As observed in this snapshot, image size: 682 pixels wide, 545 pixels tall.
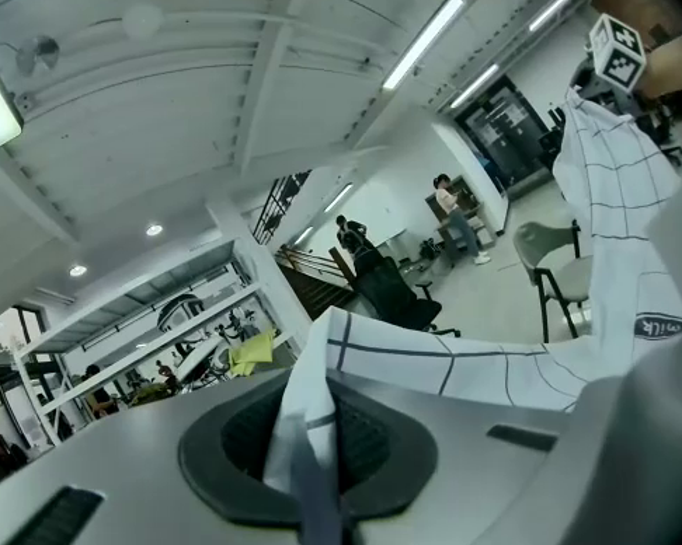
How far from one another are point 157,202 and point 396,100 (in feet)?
11.901

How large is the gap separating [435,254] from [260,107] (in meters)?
3.648

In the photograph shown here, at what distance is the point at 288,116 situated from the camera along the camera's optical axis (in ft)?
6.372

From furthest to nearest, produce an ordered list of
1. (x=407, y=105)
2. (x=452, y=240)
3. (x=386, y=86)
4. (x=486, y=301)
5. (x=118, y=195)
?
(x=452, y=240) > (x=407, y=105) > (x=486, y=301) > (x=386, y=86) > (x=118, y=195)

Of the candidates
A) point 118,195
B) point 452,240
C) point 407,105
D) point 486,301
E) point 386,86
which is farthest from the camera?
point 452,240

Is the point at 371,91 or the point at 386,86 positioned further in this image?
the point at 371,91

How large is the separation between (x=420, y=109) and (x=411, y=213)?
2.029 m

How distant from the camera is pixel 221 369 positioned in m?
1.120

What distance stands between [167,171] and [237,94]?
986 mm

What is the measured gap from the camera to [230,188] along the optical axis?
1994mm

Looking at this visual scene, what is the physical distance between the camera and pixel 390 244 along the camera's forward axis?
4988 millimetres

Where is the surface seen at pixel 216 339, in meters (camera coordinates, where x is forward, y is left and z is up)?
(1.225, 0.819, -0.467)

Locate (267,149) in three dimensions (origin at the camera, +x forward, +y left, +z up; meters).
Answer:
(2.238, 0.845, 1.521)

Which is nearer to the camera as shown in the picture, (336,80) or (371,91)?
(336,80)

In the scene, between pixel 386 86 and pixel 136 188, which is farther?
pixel 386 86

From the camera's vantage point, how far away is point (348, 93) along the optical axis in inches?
83.61

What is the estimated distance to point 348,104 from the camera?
7.662ft

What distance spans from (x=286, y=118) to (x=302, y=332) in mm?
2288

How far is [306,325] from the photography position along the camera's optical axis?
1968 mm

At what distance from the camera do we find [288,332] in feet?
4.683

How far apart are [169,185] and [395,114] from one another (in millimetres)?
3689

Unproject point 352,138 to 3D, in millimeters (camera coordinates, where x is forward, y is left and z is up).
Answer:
(3087, -261, 2151)

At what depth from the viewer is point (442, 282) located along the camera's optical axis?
3.412 m
